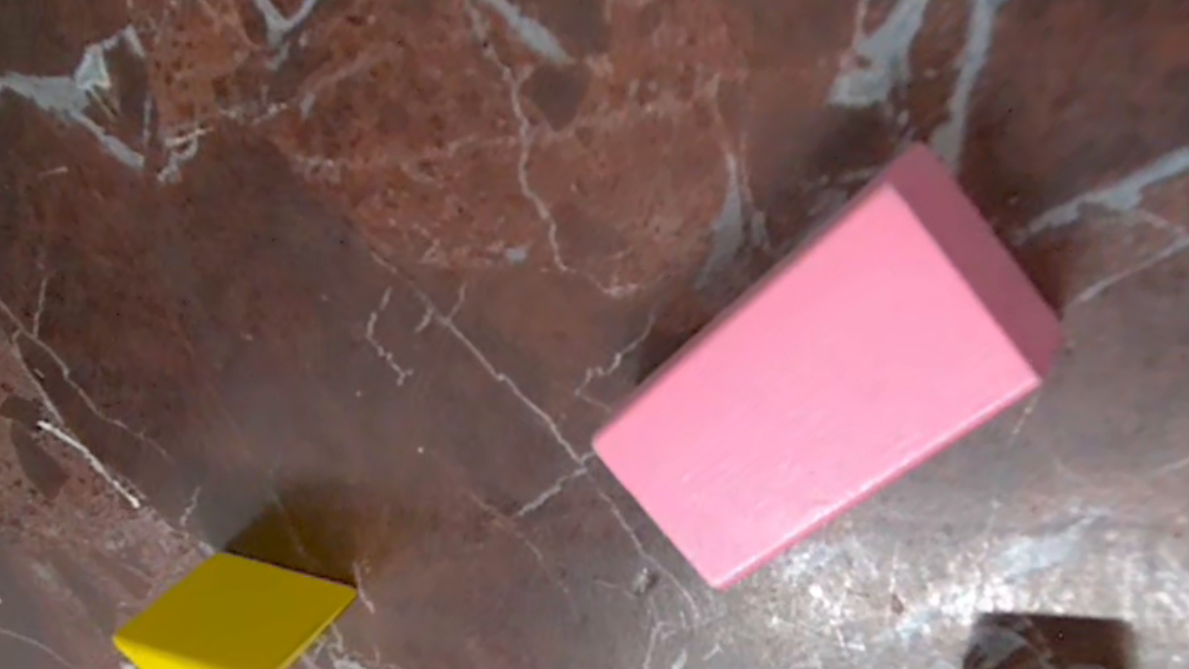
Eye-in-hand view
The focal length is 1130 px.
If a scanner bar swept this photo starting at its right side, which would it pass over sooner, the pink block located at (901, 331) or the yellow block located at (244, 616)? the pink block
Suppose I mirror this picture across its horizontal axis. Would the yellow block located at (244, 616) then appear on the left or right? left
